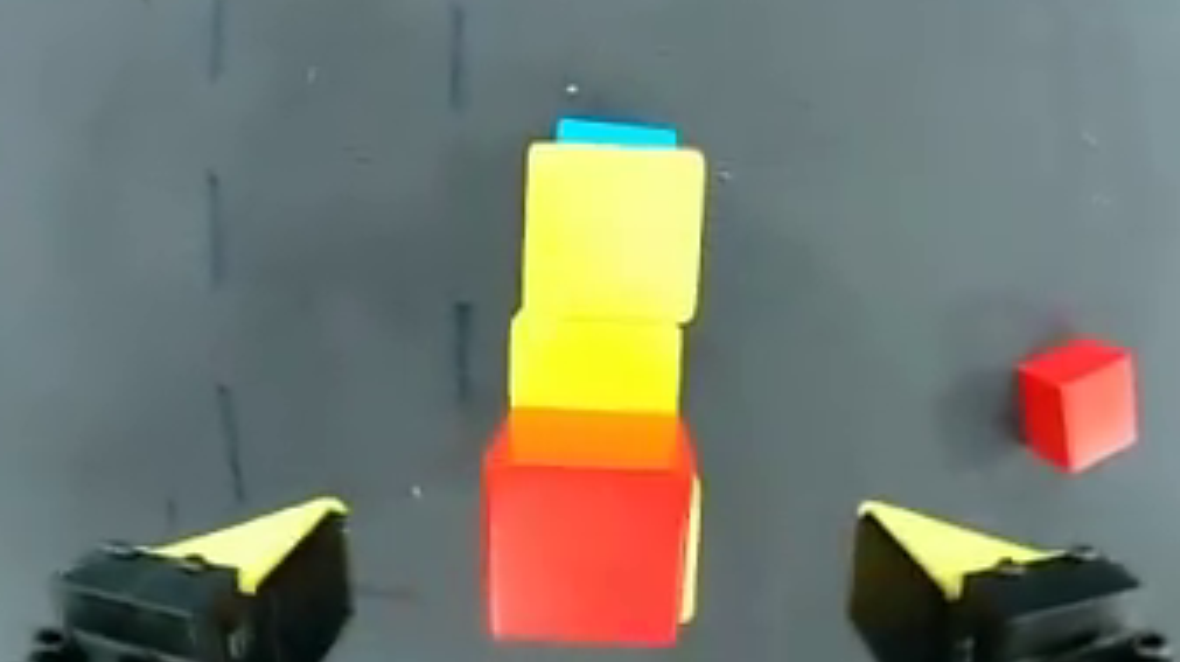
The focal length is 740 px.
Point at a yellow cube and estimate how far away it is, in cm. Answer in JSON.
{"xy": [614, 211], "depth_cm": 12.6}
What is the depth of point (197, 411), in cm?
22.3
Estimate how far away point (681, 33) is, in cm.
21.1
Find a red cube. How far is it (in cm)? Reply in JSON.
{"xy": [1073, 387], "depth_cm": 18.3}
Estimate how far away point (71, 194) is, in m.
0.220
